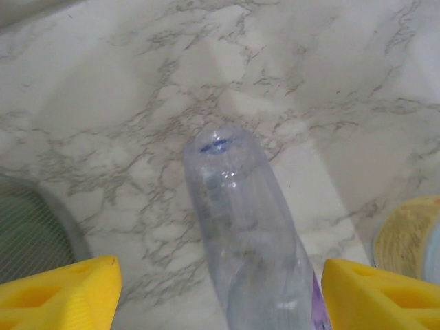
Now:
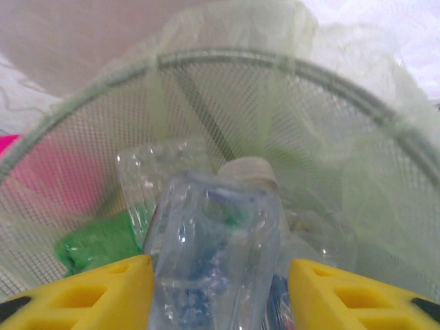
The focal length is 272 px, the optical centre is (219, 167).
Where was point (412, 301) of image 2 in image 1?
on the gripper
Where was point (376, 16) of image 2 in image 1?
out of view
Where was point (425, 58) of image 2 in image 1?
out of view
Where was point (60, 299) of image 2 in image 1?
on the gripper
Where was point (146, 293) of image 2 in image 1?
on the gripper
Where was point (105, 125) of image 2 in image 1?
out of view
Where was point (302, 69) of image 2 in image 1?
out of view
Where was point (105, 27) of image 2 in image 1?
out of view
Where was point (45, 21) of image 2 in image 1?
out of view
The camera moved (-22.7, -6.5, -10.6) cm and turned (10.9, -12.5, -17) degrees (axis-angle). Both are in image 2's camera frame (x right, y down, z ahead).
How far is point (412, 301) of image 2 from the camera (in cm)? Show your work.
Match in image 1: it moves with the camera, so can't triangulate
Depth by eye ≈ 6.2 cm
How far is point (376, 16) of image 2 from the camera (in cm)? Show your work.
Match in image 1: out of view, so can't triangulate
Depth by eye ≈ 27.1 cm
